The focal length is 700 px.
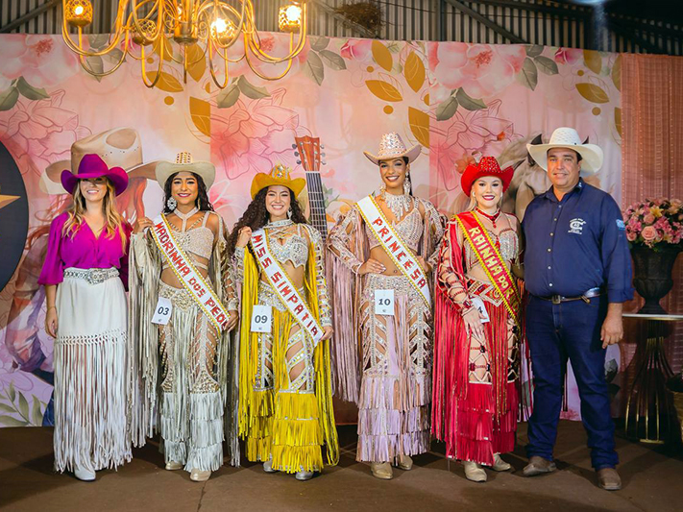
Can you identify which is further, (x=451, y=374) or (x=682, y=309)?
(x=682, y=309)

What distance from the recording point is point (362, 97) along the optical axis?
4.89 m

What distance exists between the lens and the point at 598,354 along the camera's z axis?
11.6 feet

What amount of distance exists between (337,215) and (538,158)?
151 cm

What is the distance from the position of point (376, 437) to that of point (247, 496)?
29.5 inches

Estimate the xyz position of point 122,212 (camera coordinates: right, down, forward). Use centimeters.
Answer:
(-149, -29, 474)

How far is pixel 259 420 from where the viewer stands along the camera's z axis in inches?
147

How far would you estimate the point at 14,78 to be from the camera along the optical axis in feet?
15.4

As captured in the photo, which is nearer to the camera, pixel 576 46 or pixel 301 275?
pixel 301 275

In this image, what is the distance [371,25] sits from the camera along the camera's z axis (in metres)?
5.20

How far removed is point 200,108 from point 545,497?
10.6ft

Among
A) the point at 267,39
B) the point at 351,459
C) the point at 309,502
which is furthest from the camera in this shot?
the point at 267,39

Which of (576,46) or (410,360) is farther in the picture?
(576,46)

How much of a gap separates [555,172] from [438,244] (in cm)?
72

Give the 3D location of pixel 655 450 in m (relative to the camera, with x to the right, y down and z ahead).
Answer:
(1.85, 1.14, 4.16)

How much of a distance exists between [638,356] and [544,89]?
196 cm

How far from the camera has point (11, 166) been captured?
433 cm

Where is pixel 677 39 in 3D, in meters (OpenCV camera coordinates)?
(2.62, -1.68, 5.51)

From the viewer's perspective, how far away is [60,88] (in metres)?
4.71

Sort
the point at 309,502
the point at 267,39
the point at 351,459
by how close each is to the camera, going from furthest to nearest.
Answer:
the point at 267,39 → the point at 351,459 → the point at 309,502

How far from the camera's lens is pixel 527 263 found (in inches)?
144

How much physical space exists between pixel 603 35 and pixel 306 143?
2471 millimetres

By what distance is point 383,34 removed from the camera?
5257 mm
